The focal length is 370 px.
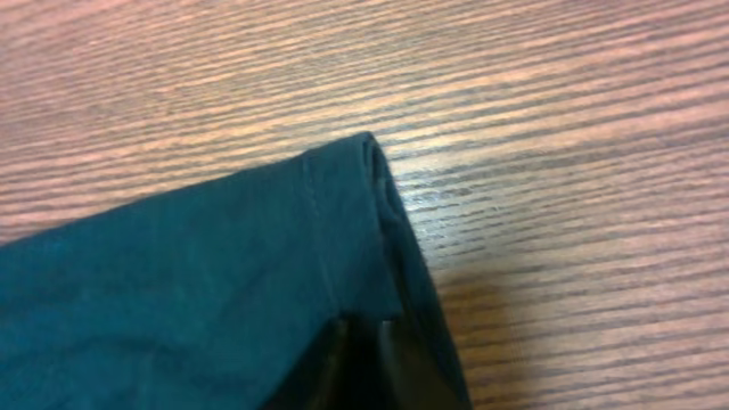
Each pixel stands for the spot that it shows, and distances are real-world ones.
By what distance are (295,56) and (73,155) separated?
3.65 inches

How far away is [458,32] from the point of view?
0.422ft

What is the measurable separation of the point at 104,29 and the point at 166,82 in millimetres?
42

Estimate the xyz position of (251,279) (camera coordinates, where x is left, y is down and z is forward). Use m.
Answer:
(0.036, 0.025, 0.121)

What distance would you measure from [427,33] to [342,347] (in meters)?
0.109

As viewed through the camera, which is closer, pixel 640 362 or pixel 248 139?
pixel 640 362

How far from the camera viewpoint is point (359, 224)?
11.6 cm

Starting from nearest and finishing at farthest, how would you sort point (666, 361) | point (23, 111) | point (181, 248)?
point (666, 361) < point (181, 248) < point (23, 111)

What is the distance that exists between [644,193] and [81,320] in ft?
0.612

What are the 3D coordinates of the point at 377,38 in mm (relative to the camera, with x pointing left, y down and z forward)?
(-6, -59, 132)

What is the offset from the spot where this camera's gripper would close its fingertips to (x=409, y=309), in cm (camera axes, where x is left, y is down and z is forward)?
(-1.5, -0.3, 1.5)

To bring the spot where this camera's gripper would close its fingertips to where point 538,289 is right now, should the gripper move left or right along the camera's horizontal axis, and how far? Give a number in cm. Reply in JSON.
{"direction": "right", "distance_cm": 5.2}

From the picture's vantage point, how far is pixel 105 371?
122 millimetres

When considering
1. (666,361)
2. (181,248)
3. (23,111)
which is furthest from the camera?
(23,111)

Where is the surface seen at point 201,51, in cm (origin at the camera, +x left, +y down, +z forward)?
(6.2, -5.9, 14.2)

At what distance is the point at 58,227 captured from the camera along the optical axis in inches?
5.22

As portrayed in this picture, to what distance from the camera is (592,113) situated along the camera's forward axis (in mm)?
116

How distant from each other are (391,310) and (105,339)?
9.8 centimetres

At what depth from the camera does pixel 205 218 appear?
12.6 cm

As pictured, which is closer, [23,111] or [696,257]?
[696,257]

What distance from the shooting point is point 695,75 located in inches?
4.50

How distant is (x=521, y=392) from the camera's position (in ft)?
0.333

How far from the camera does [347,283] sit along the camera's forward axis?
11.4 cm

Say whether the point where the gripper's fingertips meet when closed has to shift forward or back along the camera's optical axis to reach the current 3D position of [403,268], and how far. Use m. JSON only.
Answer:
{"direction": "forward", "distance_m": 0.018}

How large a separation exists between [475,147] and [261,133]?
7.3cm

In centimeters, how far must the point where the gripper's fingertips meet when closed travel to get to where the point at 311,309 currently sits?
2.6

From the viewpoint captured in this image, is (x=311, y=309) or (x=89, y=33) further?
(x=89, y=33)
